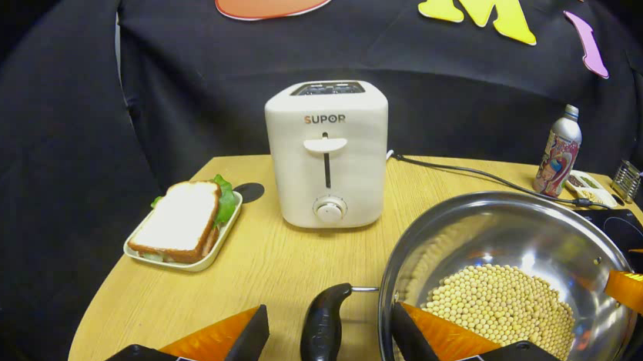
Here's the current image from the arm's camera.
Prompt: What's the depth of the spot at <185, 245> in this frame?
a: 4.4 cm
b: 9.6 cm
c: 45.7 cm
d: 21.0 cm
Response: d

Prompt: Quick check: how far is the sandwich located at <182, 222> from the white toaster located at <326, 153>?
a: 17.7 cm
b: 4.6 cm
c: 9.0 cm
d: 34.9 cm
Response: a

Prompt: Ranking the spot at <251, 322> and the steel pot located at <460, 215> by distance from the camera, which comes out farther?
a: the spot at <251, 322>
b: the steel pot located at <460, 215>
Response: b

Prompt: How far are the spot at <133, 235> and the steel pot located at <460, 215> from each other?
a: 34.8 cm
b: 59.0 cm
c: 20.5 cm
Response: a

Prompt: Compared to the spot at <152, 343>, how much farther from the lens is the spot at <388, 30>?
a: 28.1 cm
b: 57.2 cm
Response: a

